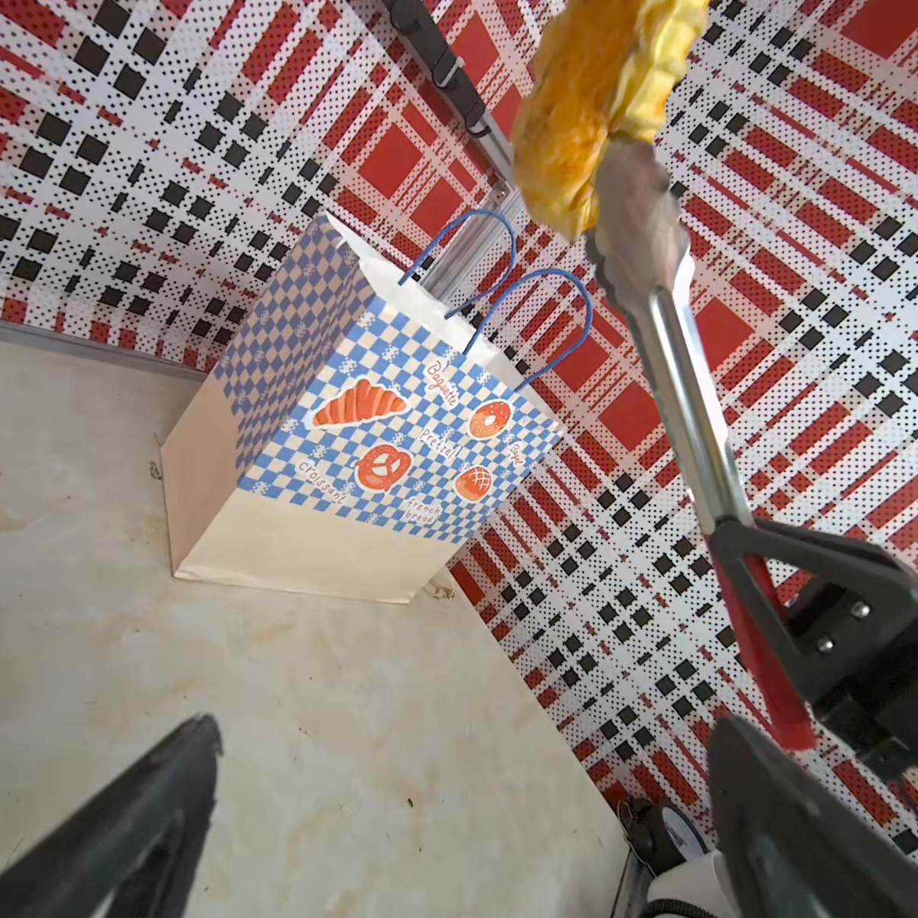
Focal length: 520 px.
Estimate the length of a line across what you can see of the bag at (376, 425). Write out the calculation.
True size ≈ 33.0 cm
Opposite edges: (203, 384), (533, 462)
Apparent size = √((533 - 203)² + (462 - 384)²) = 339 px
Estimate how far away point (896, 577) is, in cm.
21.8
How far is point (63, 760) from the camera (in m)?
0.291
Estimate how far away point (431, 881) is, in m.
0.402
